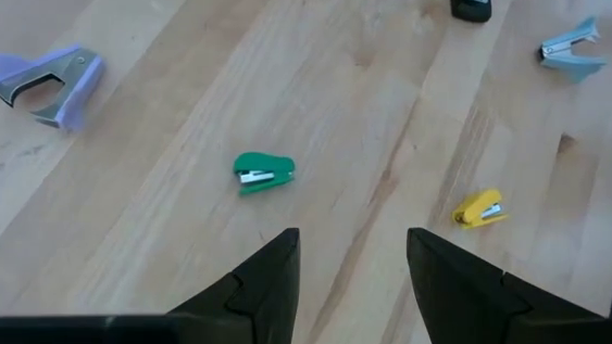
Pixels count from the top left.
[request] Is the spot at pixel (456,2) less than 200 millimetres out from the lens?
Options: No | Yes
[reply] No
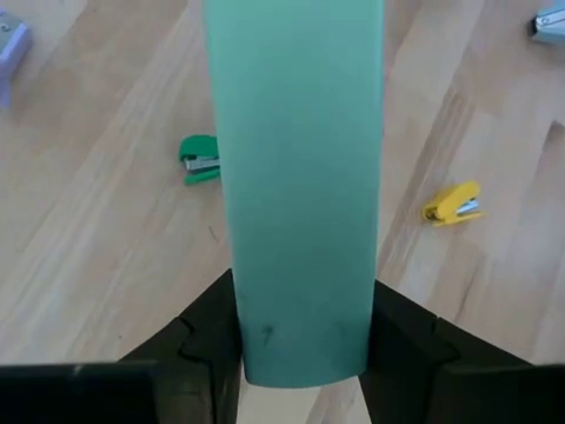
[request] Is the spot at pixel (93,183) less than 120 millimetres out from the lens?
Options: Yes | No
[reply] No
